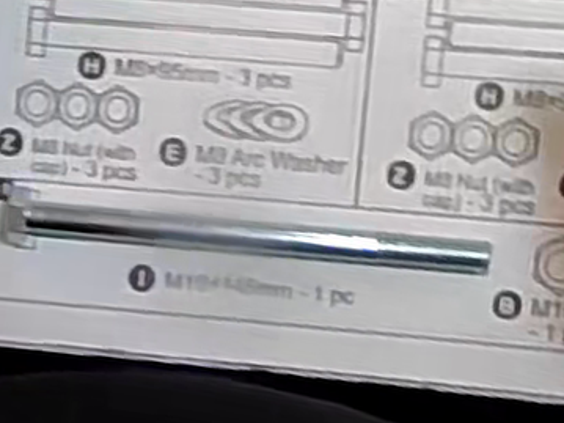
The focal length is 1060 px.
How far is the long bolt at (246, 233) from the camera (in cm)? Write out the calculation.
Edges: (4, 215), (491, 249)
Physical size: about 15.4 cm
Size in pixels = sqrt((491 - 4)^2 + (249 - 215)^2) = 488 px
Depth = focal length * physical size / size in pixels = 1060 * 15.4 / 488 = 33.5 cm
